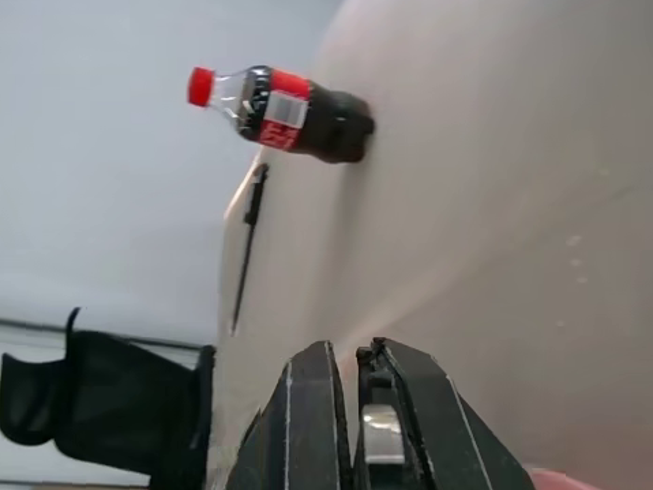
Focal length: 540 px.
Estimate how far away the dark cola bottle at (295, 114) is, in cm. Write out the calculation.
Actual size ≈ 15.1 cm
Opposite edges: (190, 82), (368, 137)
Size in the image = √((368 - 190)² + (137 - 82)²) = 186 px
Distance from the camera = focal length × actual size / size in the image = 540 × 15.1 / 186 = 43.8 cm
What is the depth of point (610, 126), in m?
0.23
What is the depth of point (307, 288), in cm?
53.9
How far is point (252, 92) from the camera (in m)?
0.42
